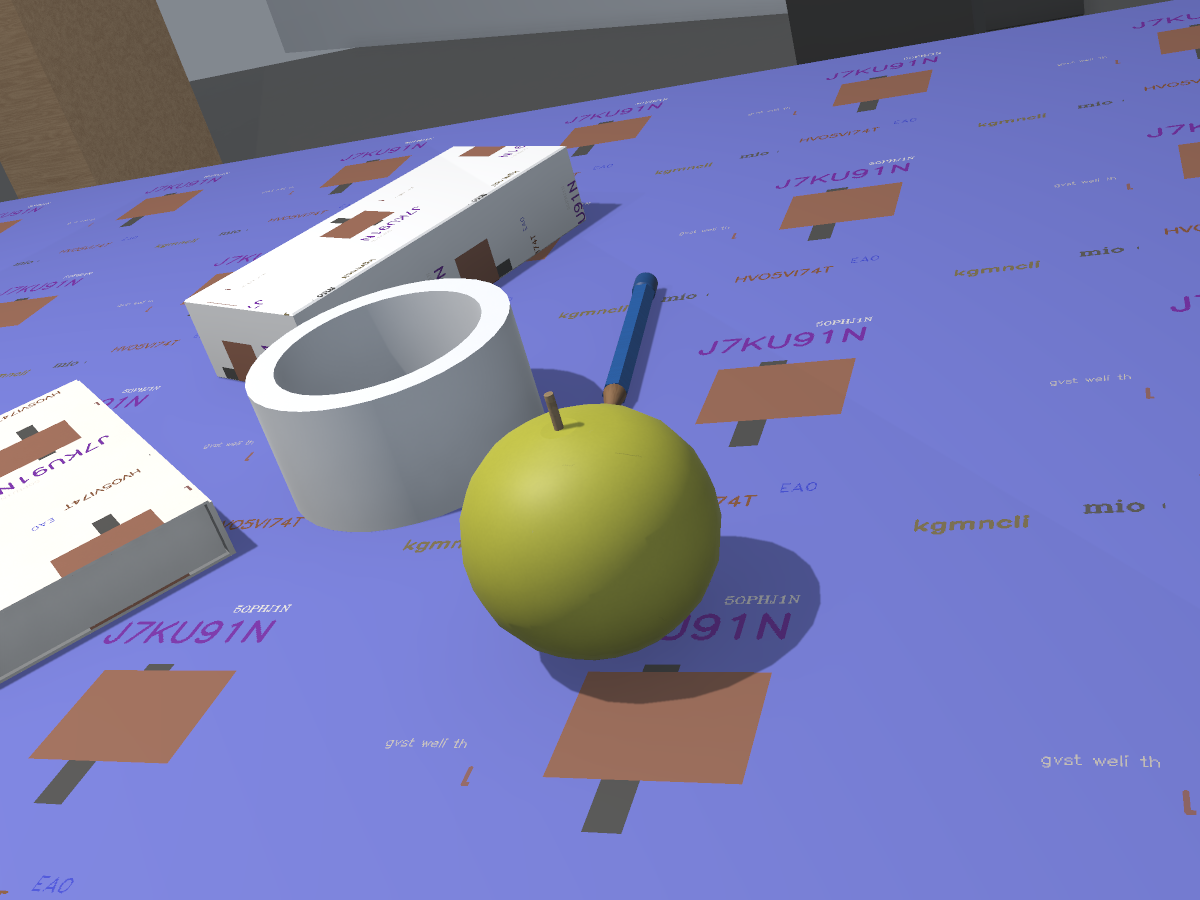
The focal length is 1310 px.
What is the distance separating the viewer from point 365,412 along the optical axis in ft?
1.376

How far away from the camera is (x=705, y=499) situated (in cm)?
33.3

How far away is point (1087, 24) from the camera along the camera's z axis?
28.41 inches

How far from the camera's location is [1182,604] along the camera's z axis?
12.41 inches

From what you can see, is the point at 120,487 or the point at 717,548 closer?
the point at 717,548

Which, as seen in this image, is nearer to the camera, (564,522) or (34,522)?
(564,522)

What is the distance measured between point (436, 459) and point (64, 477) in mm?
157

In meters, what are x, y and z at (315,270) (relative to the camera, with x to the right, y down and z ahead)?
(-0.123, -0.078, 0.569)

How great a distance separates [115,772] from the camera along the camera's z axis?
36.5 cm

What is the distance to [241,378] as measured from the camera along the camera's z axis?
1.920 feet

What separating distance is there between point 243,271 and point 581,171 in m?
0.214

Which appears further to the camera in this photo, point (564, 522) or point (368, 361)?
point (368, 361)

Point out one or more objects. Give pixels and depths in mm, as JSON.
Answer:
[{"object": "box", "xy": [395, 245], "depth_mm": 571}, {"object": "pencil", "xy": [630, 339], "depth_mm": 500}]

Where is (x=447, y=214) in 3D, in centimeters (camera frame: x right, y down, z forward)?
(-6.9, -10.6, 58.9)

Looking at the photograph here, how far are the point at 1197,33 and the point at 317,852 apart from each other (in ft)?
1.946

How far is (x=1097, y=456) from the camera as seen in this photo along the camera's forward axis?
375 mm

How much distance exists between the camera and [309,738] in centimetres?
35.6

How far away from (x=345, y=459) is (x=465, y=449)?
3.9 cm
